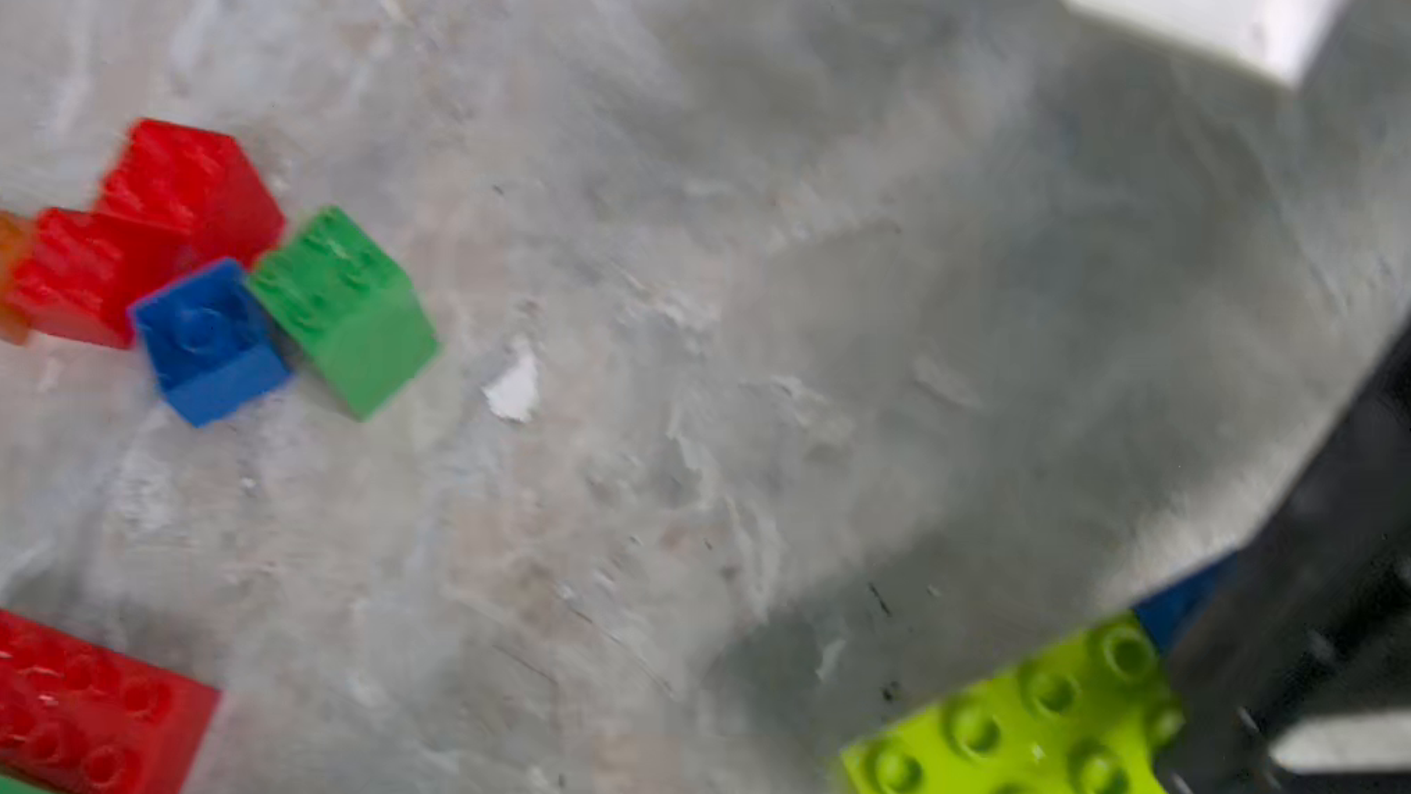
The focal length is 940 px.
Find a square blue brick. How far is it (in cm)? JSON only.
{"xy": [214, 355], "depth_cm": 26.3}
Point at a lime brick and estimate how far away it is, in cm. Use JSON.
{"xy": [1012, 772], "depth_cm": 16.9}
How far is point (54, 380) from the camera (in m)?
0.29
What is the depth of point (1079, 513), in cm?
24.6
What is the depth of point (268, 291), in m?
0.24
